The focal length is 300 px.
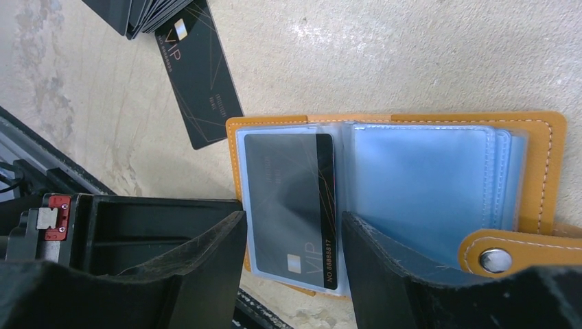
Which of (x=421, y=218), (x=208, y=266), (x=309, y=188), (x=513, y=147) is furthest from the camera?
(x=309, y=188)

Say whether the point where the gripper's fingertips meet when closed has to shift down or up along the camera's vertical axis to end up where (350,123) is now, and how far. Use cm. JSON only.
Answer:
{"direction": "up", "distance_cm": 4.7}

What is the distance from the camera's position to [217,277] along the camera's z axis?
0.089 meters

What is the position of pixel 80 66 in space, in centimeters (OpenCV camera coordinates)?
(-19.3, -9.1, 26.3)

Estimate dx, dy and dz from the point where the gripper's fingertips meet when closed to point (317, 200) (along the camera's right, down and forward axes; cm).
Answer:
(1.3, -1.0, 0.5)

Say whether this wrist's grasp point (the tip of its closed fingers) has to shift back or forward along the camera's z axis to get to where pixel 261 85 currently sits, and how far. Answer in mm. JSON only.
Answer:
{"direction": "forward", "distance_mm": 20}

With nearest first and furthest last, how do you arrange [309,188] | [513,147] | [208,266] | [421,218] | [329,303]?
[208,266] → [513,147] → [421,218] → [309,188] → [329,303]

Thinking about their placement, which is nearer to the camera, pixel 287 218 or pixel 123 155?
pixel 287 218

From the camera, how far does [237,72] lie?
0.574ft

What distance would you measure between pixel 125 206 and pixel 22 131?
34.7 centimetres

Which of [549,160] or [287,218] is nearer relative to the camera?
[549,160]

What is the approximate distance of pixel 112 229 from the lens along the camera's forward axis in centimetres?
15.3

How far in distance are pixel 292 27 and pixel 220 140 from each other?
0.276ft

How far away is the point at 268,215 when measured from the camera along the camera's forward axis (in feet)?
0.564

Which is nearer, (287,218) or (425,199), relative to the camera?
(425,199)

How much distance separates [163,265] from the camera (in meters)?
0.076

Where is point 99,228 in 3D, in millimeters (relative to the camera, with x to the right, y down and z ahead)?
(-98, 30, 146)

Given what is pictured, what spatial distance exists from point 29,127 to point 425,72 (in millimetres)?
445

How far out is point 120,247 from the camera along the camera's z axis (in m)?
0.153

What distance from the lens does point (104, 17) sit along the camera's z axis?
0.628 feet

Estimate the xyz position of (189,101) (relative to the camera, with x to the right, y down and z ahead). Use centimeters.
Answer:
(-7.2, -4.5, 20.1)

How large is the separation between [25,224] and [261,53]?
13.8 cm

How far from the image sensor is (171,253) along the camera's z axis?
0.088 meters

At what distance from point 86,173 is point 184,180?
16.1 centimetres

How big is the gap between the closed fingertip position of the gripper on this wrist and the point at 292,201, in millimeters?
15

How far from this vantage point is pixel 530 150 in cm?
10.7

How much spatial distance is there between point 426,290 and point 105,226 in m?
0.156
